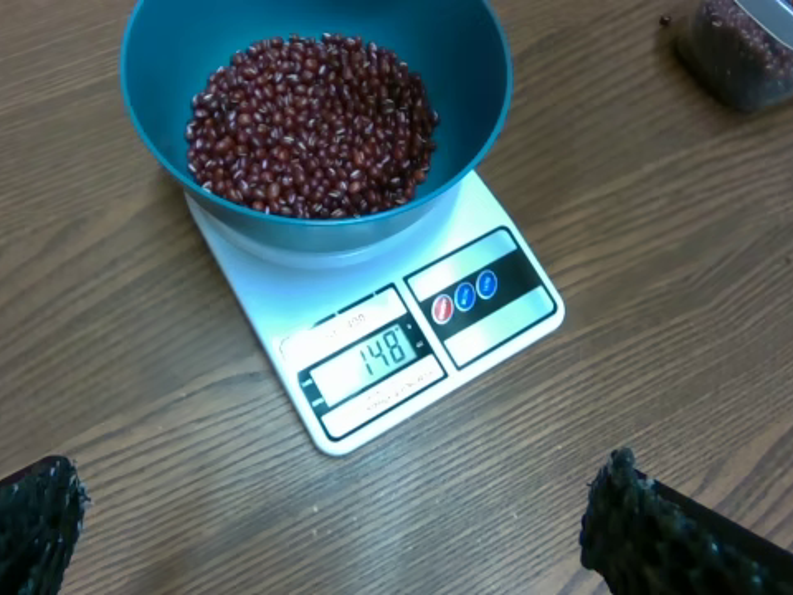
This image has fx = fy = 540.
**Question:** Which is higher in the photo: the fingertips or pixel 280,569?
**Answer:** In the photo, the fingertips appear higher than pixel 280,569.

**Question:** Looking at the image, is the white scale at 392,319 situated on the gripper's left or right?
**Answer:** Relative to my fingers, the white scale at 392,319 is on my right.

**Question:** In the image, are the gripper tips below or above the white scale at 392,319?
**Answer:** The gripper tips appear below the white scale at 392,319 in the image.

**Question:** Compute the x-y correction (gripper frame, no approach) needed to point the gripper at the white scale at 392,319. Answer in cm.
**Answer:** The alignment correction needed for the white scale at 392,319 in gripper coordinates is 2.5 cm to the right and 5.7 cm down.

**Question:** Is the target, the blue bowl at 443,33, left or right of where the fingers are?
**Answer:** For alignment with the blue bowl at 443,33, the direction of travel is right.

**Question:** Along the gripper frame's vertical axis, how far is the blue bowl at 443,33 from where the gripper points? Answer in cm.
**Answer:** In the gripper's own frame, the vertical correction needed to align with the blue bowl at 443,33 is 7.4 cm up.

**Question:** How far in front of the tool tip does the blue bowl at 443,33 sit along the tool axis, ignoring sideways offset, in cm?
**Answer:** Along the gripper's pointing direction, the blue bowl at 443,33 lies ahead of the fingertips by 23.1 cm.

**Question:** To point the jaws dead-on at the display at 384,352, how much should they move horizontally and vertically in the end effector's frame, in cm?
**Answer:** To line the gripper up with the display at 384,352 in its own frame, it should move 2.0 cm to the right and 7.0 cm down.

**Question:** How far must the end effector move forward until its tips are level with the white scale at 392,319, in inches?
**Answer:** Ignoring sideways offset, the white scale at 392,319 is ahead of the fingertips along the tool axis by 6.7 in.

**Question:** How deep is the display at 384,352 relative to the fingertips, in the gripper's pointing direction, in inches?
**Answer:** The display at 384,352 lies ahead of the gripper tips, along the gripper axis, by 6.3 in.

